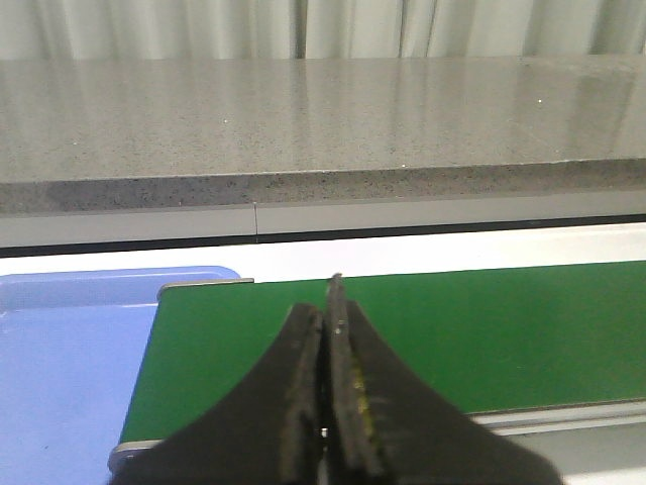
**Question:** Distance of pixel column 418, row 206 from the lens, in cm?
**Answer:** 60.9 centimeters.

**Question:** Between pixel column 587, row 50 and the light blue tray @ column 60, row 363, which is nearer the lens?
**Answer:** The light blue tray @ column 60, row 363.

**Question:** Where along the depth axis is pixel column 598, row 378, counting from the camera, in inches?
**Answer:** 13.2 inches.

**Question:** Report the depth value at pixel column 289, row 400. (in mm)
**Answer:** 75 millimeters.

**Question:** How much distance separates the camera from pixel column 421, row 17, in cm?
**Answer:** 110.8 centimeters.

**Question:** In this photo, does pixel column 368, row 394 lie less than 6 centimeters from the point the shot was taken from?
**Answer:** No.

